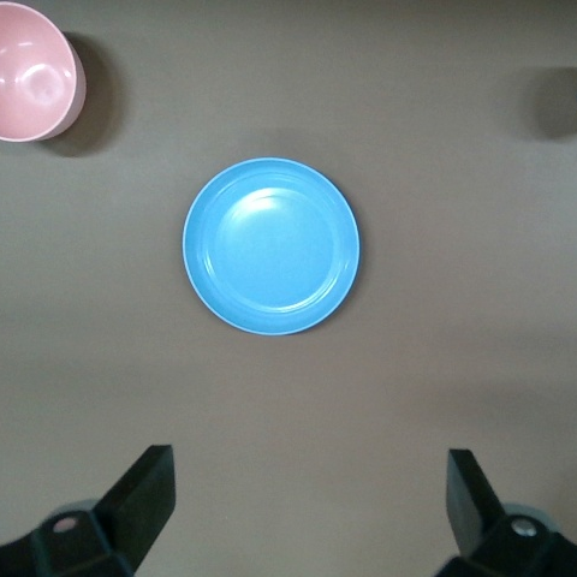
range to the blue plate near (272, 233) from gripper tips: 40.0cm
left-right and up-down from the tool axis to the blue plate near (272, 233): 7.0cm left; 8.1cm up
